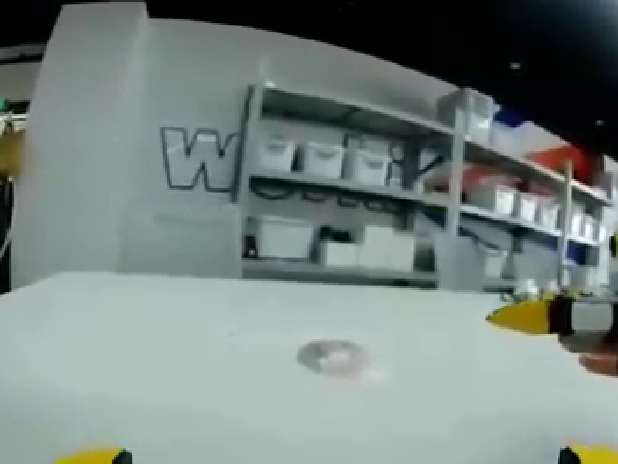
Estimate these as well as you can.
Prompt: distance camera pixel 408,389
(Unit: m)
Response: About 0.384 metres.

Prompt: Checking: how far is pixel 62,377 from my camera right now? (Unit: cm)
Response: About 30.8 centimetres.

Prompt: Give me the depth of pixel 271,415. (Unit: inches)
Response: About 11.8 inches.

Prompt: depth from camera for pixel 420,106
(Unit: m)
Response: About 3.379 metres.

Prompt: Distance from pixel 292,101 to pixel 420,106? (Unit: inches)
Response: About 58.7 inches.

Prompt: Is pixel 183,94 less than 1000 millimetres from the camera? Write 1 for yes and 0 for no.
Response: 0

